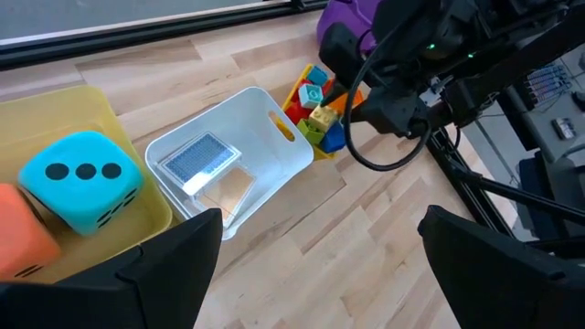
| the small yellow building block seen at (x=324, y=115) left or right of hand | Right |
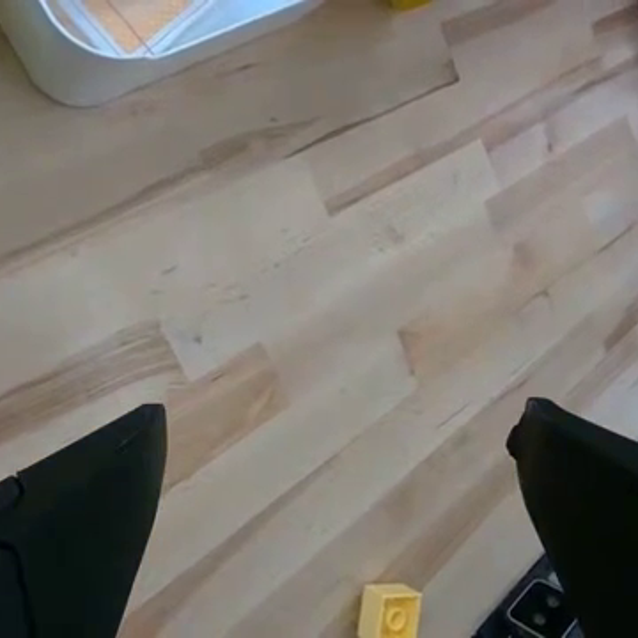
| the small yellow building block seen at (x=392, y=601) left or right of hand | Right |
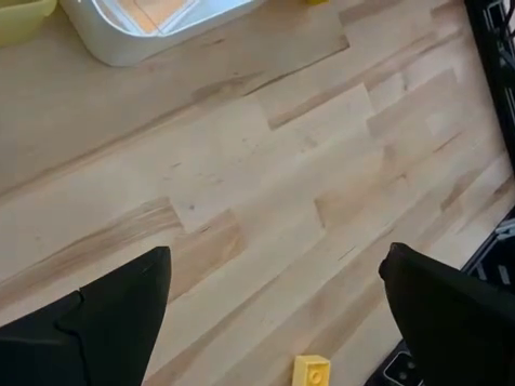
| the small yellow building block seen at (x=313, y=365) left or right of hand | Right |
